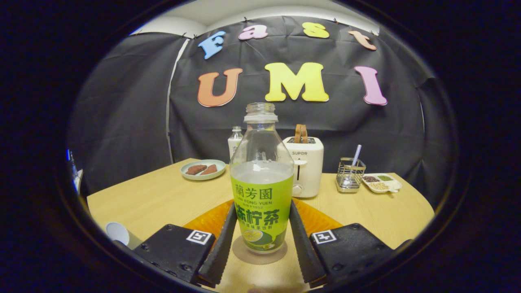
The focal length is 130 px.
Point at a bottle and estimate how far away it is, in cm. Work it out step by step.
Pixel: (261, 164)
Edges: (231, 178), (292, 178)
Span in the image = 292 - 231 = 61 px
Real span ≈ 5.8 cm
Distance from the camera = focal length × real span / span in the image = 130 × 5.8 / 61 = 12.4 cm
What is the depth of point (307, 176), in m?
0.340
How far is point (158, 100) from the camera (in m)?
0.651
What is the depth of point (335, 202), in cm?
32.2
